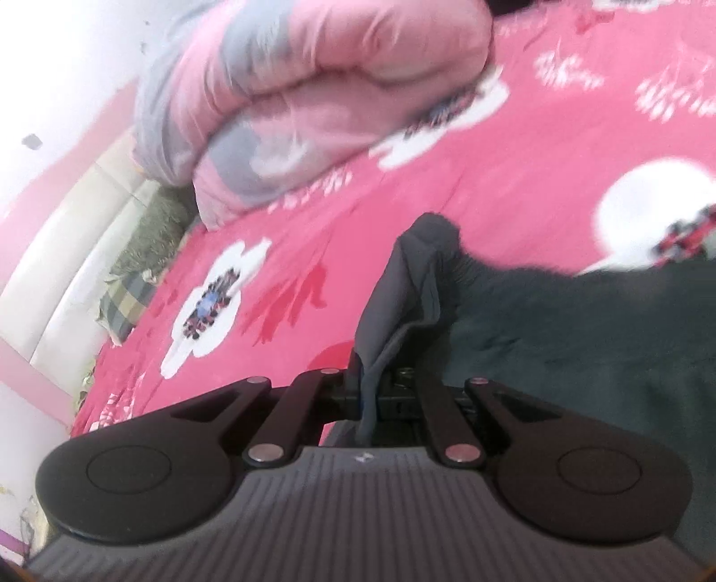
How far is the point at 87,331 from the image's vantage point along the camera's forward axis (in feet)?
2.392

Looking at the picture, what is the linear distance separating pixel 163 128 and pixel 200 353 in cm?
47.6

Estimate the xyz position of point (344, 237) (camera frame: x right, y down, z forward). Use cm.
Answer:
(-2.1, -4.2, 37.2)

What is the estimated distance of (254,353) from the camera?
34.3 cm

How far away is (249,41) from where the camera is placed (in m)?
0.380

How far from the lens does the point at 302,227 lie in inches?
17.62

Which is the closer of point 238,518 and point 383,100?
point 238,518

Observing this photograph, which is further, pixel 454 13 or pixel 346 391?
pixel 454 13

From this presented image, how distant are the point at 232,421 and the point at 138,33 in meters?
1.678

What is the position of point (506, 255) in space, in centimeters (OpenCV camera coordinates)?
(10.3, -1.4, 22.6)

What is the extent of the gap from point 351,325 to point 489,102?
1.071 ft

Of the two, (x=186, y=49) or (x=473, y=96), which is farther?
(x=186, y=49)

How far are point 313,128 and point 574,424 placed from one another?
0.503 m

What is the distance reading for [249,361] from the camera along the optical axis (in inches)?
13.28

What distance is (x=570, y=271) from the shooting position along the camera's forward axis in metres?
0.186

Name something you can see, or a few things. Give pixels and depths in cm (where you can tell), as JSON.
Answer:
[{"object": "sheet", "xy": [313, 251], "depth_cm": 39.2}, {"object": "quilt", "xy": [322, 90], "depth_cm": 44.6}, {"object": "dark grey garment", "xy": [403, 291]}]

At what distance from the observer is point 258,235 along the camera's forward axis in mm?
523

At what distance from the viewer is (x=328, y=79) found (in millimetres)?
438
